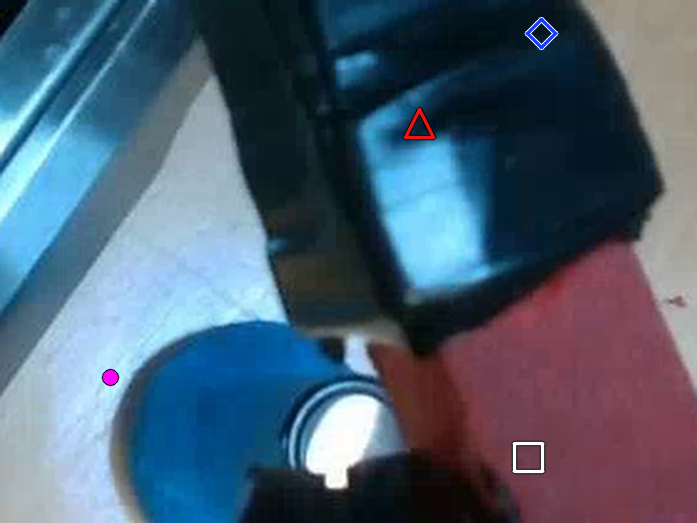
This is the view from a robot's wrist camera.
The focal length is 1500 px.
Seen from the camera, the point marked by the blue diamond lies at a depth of 11.4 cm.
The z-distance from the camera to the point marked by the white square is 11.1 cm.
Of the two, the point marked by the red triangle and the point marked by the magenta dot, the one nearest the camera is the point marked by the red triangle.
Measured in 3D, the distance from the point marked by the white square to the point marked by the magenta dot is 19.4 cm.
